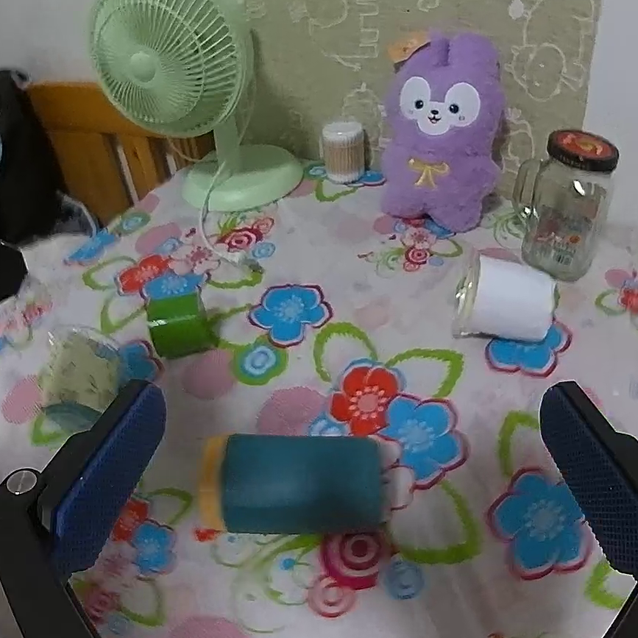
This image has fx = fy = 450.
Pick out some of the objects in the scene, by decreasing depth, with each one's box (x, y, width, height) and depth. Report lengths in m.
white cylindrical container: [320, 121, 46, 63]; 0.583 m
purple plush toy: [382, 32, 124, 200]; 0.464 m
glass mason jar: [512, 130, 107, 152]; 0.395 m
green tape roll: [146, 291, 70, 67]; 0.361 m
white cylindrical container: [453, 252, 103, 90]; 0.351 m
teal cylinder: [199, 434, 186, 100]; 0.237 m

